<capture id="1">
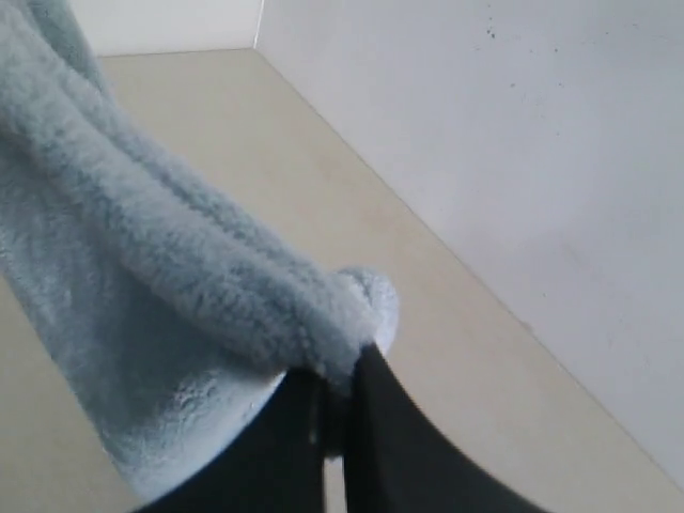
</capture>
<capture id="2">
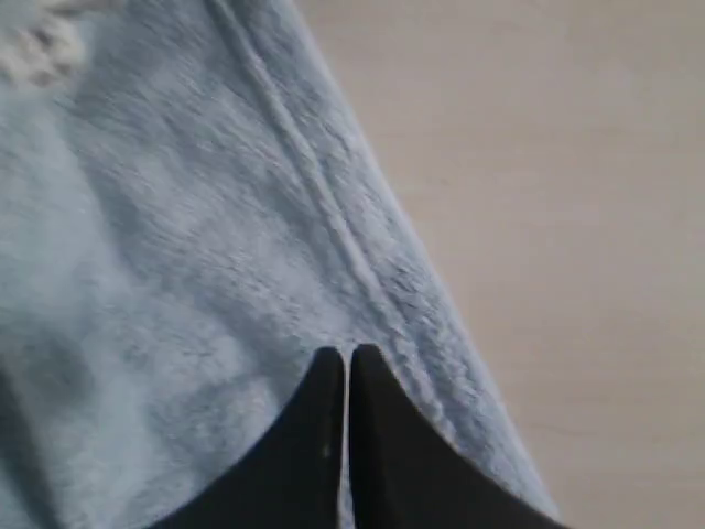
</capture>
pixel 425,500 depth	6.5cm
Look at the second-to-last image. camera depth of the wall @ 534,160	71.0cm
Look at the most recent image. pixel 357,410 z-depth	9.7cm
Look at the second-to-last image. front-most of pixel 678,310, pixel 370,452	Pixel 370,452
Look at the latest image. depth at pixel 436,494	6.7cm
